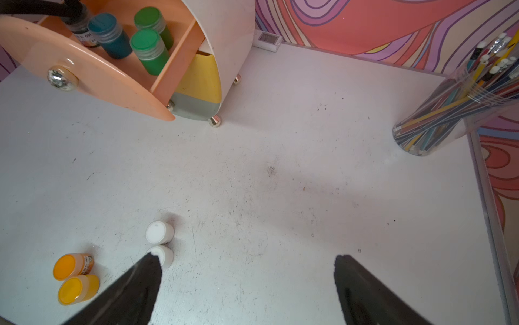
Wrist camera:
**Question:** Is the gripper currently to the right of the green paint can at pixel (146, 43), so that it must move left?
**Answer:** Yes.

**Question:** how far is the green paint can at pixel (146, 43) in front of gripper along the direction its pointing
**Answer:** Approx. 17.7 cm.

